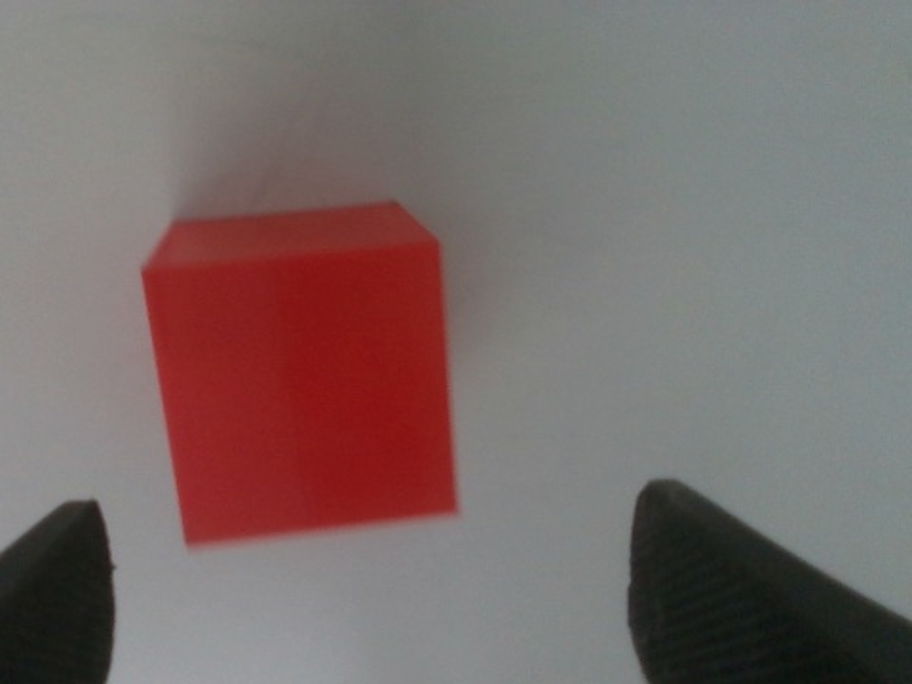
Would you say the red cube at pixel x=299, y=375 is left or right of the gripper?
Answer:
Left.
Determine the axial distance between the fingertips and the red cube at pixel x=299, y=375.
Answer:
2.7 centimeters.
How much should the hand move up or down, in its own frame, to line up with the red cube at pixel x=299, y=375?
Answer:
Up 1.7 centimeters.
